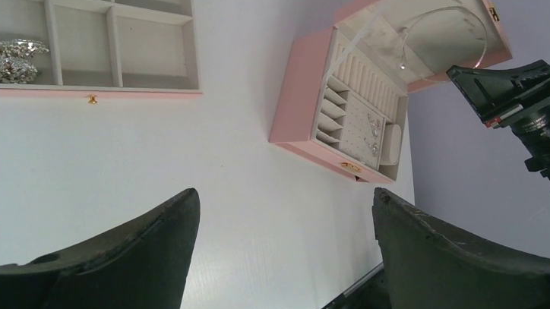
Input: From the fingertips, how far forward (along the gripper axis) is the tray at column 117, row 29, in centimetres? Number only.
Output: 22.7
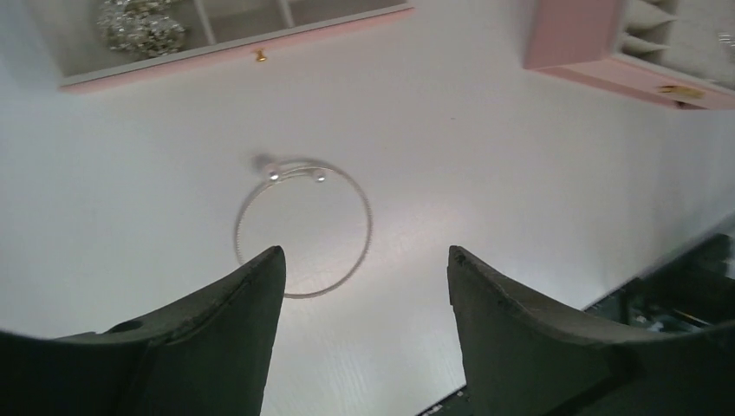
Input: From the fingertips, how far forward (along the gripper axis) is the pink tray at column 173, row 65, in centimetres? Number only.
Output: 12.6
